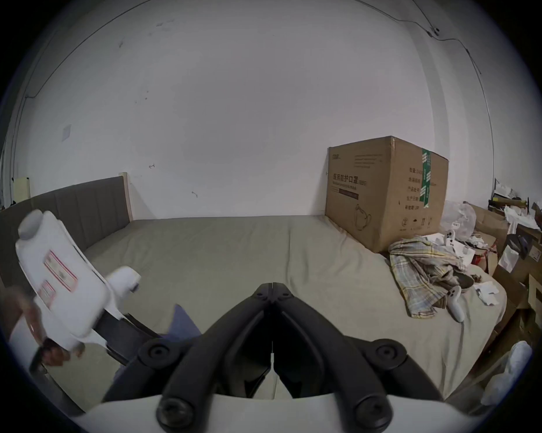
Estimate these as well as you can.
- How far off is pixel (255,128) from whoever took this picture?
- Pixel (255,128) sits about 962 mm away.
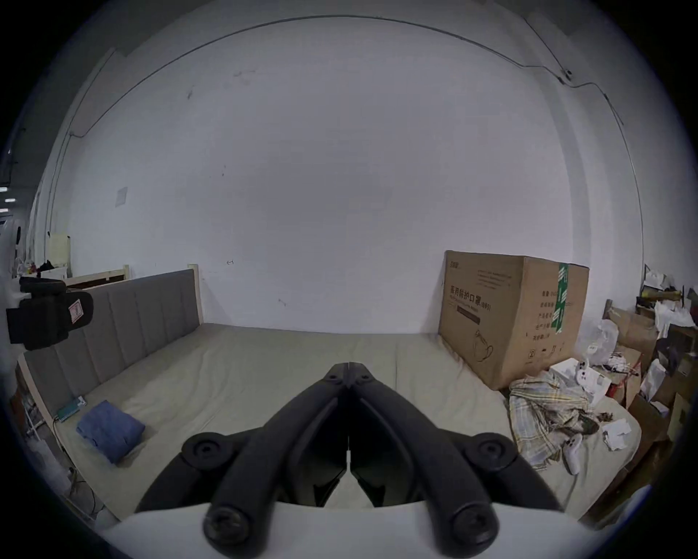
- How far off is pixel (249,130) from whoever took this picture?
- Pixel (249,130) sits about 967 mm away.
